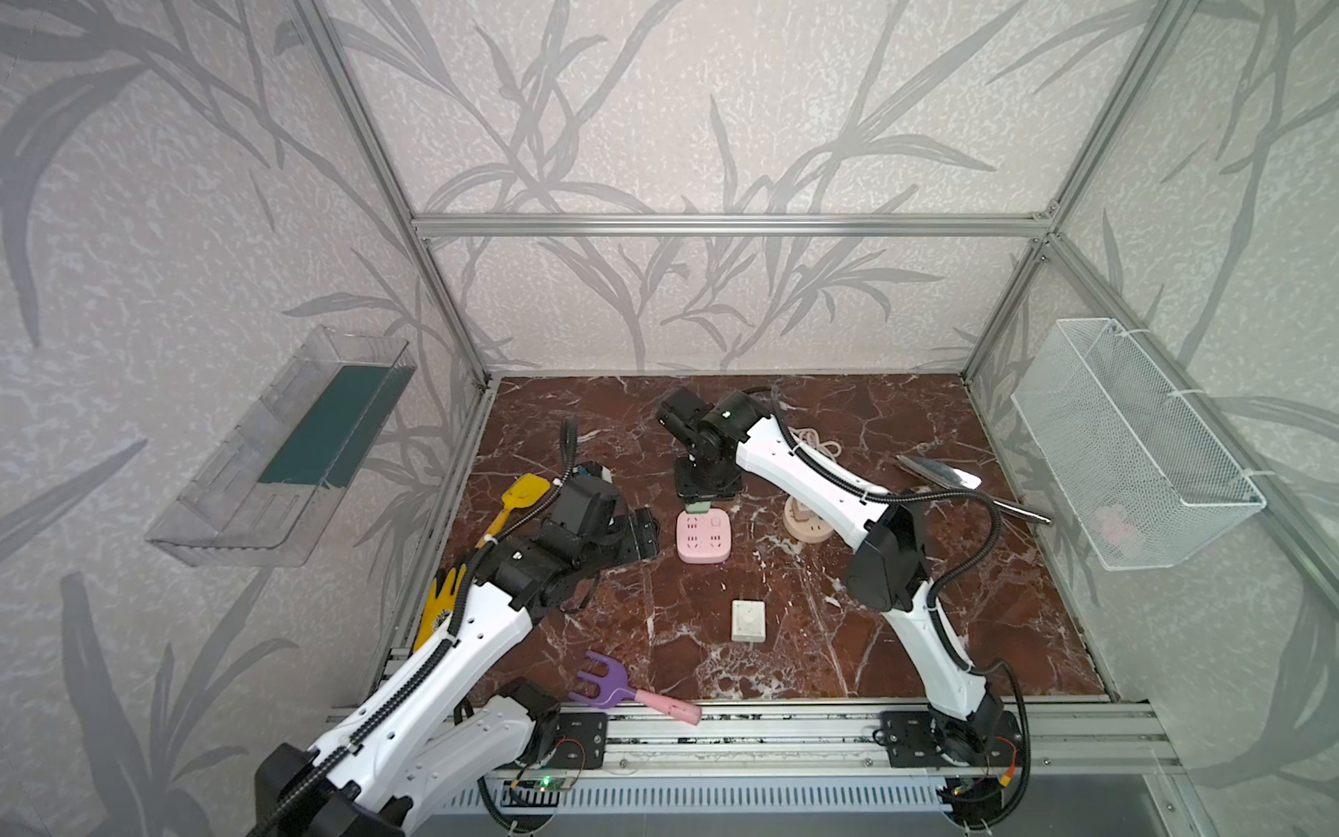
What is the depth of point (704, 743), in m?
0.764
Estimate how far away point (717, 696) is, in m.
0.798
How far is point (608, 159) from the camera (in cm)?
89.8
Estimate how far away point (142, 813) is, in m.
0.522
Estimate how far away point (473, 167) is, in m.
0.900
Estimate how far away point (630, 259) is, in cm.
104.9
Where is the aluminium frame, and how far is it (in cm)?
(1062, 737), 76.9 cm
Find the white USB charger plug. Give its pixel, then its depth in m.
(747, 619), 0.844 m
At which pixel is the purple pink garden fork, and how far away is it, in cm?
(614, 691), 78.0 cm
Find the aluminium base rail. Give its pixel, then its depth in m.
(1065, 742), 0.767 m
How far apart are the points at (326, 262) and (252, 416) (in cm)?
26.8
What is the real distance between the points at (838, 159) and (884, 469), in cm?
60.4
